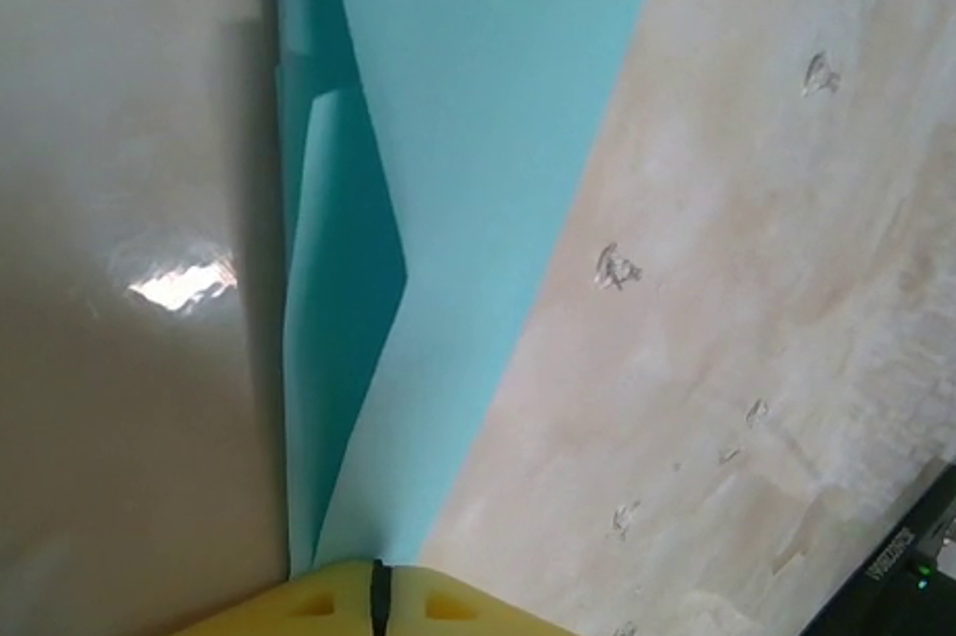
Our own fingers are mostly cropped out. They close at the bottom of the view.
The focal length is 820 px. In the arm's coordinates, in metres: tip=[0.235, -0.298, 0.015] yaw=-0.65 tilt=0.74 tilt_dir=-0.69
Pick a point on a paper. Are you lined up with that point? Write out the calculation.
Paper: at (491, 77)
Where the gripper would land, going straight down: (361, 595)
Offset right in the image ~ 0.013 m
Offset up in the image ~ 0.057 m
Image right, in the arm's axes = (cos(yaw), sin(yaw)) = (cos(-0.65), sin(-0.65)) = (0.796, -0.605)
Image up, in the arm's axes = (-sin(yaw), cos(yaw)) = (0.605, 0.796)
Move = offset right * image right + offset up * image up = 0.013 * (0.796, -0.605) + 0.057 * (0.605, 0.796) = (0.045, 0.038) m
Target = tip + move = (0.235, -0.298) + (0.045, 0.038) = (0.280, -0.260) m
Distance to move = sqrt(0.045**2 + 0.038**2) = 0.059 m
Lined up (within 0.02 m)? 0.059 >= 0.02, so no
